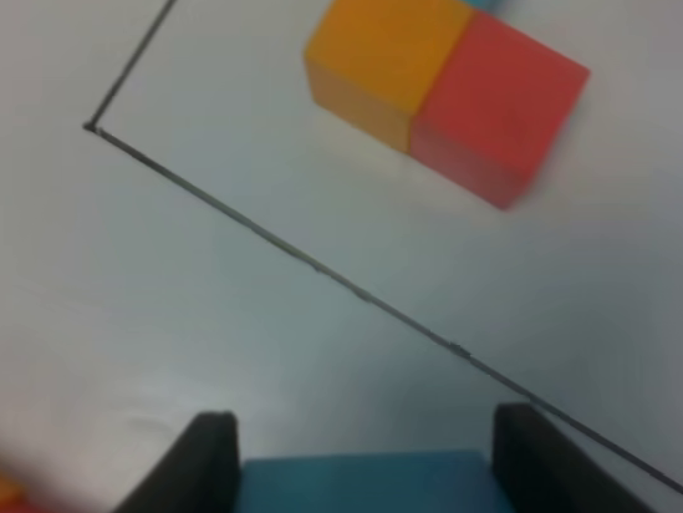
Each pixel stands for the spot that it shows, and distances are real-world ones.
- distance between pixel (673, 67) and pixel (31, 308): 24 centimetres
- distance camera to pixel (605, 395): 25 centimetres
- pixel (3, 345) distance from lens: 26 centimetres
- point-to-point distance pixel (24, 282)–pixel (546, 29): 21 centimetres
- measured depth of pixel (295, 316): 26 centimetres
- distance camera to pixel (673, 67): 28 centimetres
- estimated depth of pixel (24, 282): 26 centimetres
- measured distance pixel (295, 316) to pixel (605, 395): 11 centimetres
